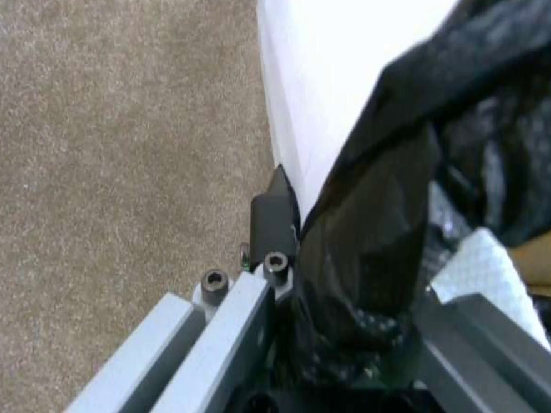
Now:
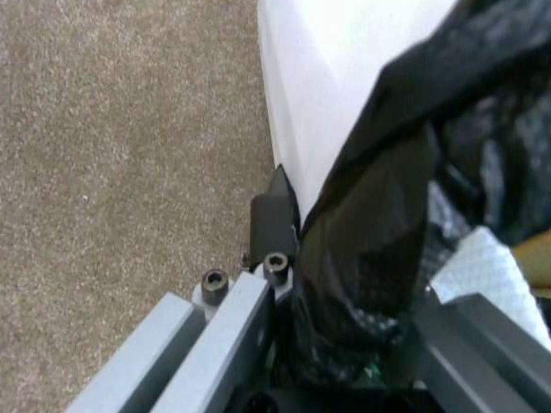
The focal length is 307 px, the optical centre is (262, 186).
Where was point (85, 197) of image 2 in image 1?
[25, 186]
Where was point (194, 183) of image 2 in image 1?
[129, 171]
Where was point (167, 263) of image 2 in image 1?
[104, 241]
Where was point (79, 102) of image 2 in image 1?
[18, 104]
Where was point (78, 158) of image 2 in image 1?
[18, 152]
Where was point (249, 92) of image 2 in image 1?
[180, 90]
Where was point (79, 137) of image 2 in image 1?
[18, 134]
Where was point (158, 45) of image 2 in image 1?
[93, 52]
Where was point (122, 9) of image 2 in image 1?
[58, 21]
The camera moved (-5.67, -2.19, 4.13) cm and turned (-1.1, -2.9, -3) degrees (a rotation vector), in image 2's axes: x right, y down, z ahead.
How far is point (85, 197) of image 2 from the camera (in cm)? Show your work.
In image 1: (25, 186)
Lens distortion: small
Corrected for the turn = (25, 186) rotated by (1.1, 2.9, 3) degrees = (49, 169)
Parallax in x = 49 - 85 = -36 px
Pixels from centre = 49 - 262 = -213 px
Depth = (focal length × move right - pixels from centre × move ahead) / parallax = (307 × (-5.67) - (-213) × 4.13) / (-36) = (-1740.69 - (-879.69)) / (-36) = -861 / (-36) = 23.9 cm
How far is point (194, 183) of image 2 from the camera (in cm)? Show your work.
In image 1: (129, 171)
Lens distortion: small
Corrected for the turn = (129, 171) rotated by (1.1, 2.9, 3) degrees = (148, 159)
Parallax in x = 148 - 194 = -46 px
Pixels from centre = 148 - 262 = -114 px
Depth = (focal length × move right - pixels from centre × move ahead) / parallax = (307 × (-5.67) - (-114) × 4.13) / (-46) = (-1740.69 - (-470.82)) / (-46) = -1269.87 / (-46) = 27.6 cm
